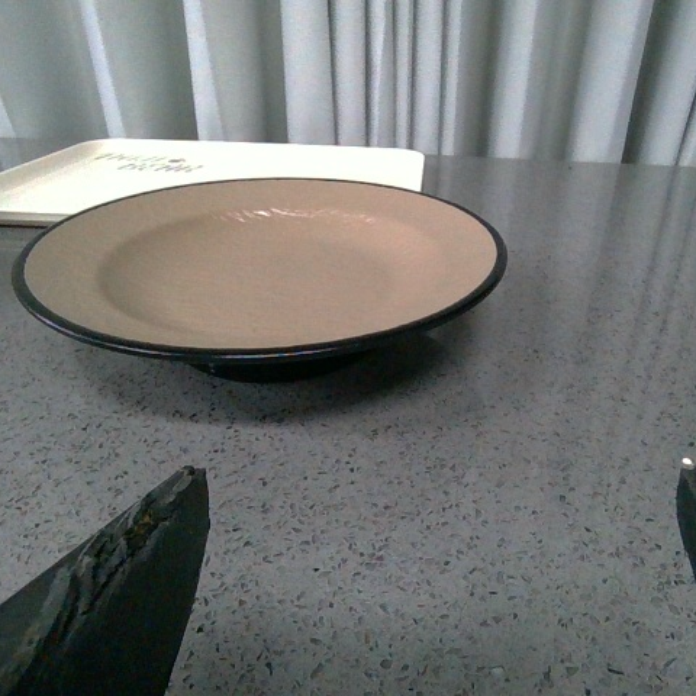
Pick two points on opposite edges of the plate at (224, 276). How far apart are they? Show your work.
True size ~ 20.8 cm
Edge pixels: (22, 303), (500, 240)
Size in pixels = sqrt((500 - 22)**2 + (303 - 240)**2) = 482 px
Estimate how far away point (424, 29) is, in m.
0.62
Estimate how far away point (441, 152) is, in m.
0.70
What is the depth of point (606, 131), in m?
0.67
